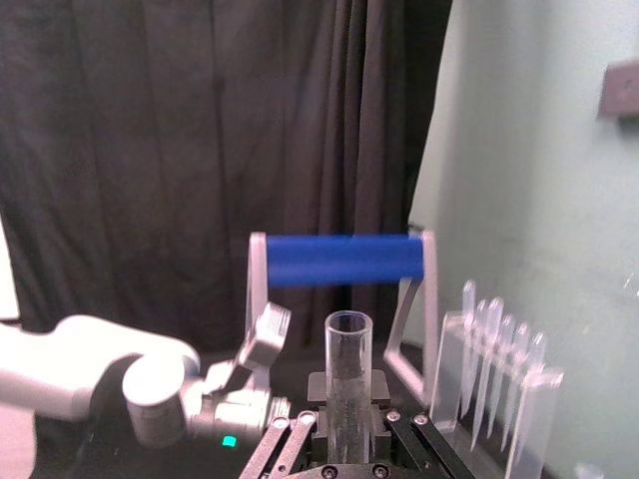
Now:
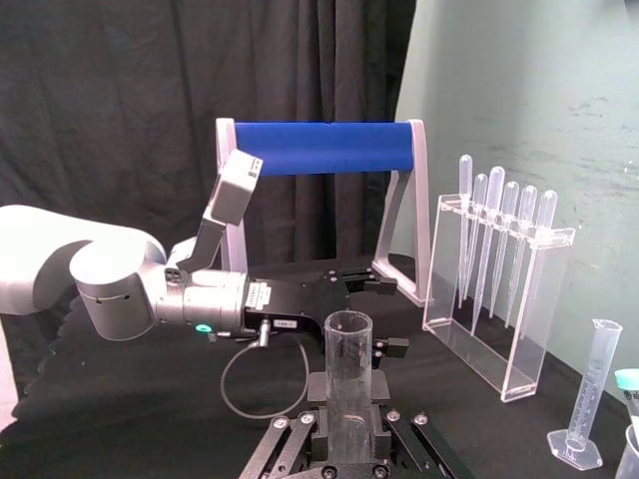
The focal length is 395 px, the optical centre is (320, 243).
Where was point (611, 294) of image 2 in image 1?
[616, 403]
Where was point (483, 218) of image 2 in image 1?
[483, 344]
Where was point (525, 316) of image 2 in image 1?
[518, 447]
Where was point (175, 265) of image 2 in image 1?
[210, 393]
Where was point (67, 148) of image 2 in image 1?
[110, 217]
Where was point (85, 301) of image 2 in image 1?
[131, 415]
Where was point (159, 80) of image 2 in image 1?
[198, 162]
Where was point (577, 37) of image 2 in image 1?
[579, 157]
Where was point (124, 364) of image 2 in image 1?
[152, 454]
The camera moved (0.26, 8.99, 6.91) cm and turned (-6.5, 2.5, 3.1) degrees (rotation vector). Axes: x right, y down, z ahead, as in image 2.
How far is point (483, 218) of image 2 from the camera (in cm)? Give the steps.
Match in image 1: (483, 344)
Lens distortion: small
Without the rotation = (483, 344) rotated by (6.5, -2.5, -3.1) degrees = (464, 288)
Shift in y = 288 − 218 = 70 px
Pixels from centre = 288 − 243 = 45 px
Depth = (focal length × move down − pixels from centre × move ahead) / shift = (395 × 8.99 − 45 × 6.91) / 70 = (3551.05 − 310.95) / 70 = 3240.1 / 70 = 46.3 cm
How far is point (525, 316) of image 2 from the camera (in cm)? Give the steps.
Match in image 1: (518, 447)
Lens distortion: small
Without the rotation = (518, 447) rotated by (6.5, -2.5, -3.1) degrees = (497, 380)
Shift in y = 380 − 316 = 64 px
Pixels from centre = 380 − 243 = 137 px
Depth = (focal length × move down − pixels from centre × move ahead) / shift = (395 × 8.99 − 137 × 6.91) / 64 = (3551.05 − 946.67) / 64 = 2604.38 / 64 = 40.7 cm
